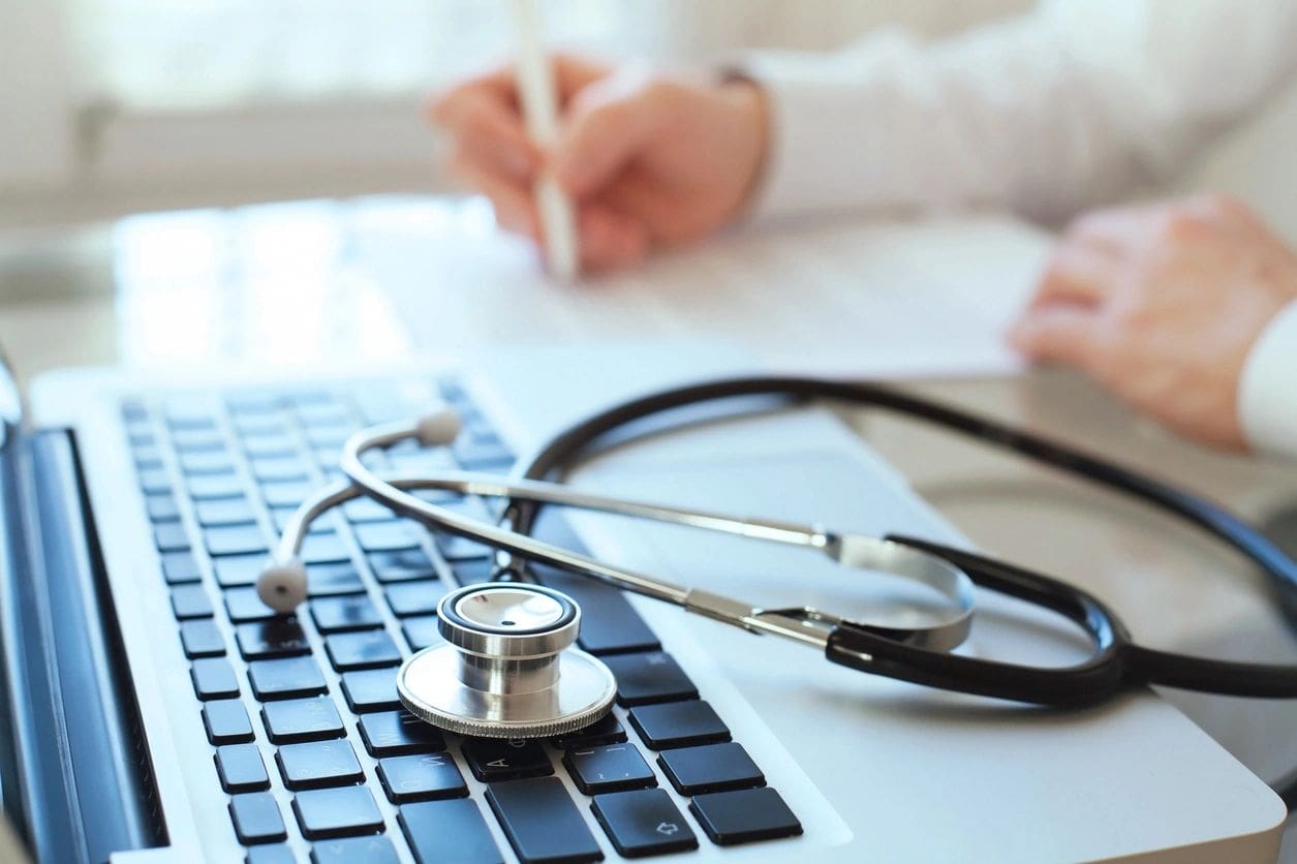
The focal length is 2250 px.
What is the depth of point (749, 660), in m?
0.462
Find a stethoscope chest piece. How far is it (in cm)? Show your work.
Position in the image: (506, 666)
Edge pixels: (405, 664), (610, 671)
Apparent span = sqrt((610 - 405)^2 + (671 - 664)^2) = 205 px
Actual span ≈ 3.9 cm
Depth = focal length * actual span / apparent span = 2250 * 3.9 / 205 = 42.8 cm
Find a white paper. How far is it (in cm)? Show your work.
Position in the image: (727, 288)
Edge pixels: (374, 273), (1022, 299)
Apparent span = sqrt((1022 - 374)^2 + (299 - 273)^2) = 649 px
Actual span ≈ 23.4 cm
Depth = focal length * actual span / apparent span = 2250 * 23.4 / 649 = 81.1 cm
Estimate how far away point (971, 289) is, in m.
0.819
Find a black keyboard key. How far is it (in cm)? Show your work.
Position in the image: (644, 823)
Edge pixels: (591, 806), (697, 841)
Apparent span = sqrt((697 - 591)^2 + (841 - 806)^2) = 112 px
Actual span ≈ 2.0 cm
Depth = focal length * actual span / apparent span = 2250 * 2.0 / 112 = 40.2 cm
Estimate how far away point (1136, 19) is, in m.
0.937
